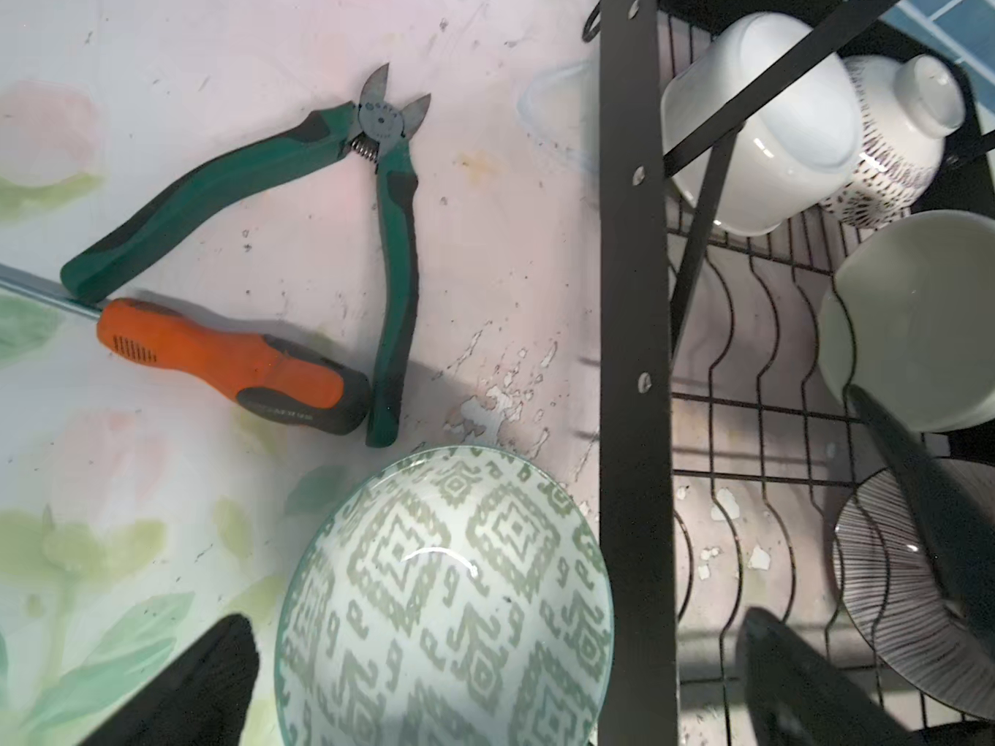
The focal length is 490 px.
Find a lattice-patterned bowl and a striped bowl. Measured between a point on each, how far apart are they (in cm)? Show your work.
Lattice-patterned bowl: pixel (446, 598), depth: about 22.0 cm
Striped bowl: pixel (909, 620), depth: about 27.7 cm
Difference across the image: about 25.9 cm
Depth difference = 27.7 - 22.0 = 5.7 cm
Straight-line distance = sqrt(difference across the image^2 + depth difference^2) = sqrt(25.9^2 + 5.7^2) = 26.5 cm
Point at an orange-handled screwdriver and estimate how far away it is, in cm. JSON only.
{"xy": [232, 363], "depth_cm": 18.7}
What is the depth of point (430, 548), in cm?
22.3
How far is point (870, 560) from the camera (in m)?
0.290
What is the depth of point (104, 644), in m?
0.178
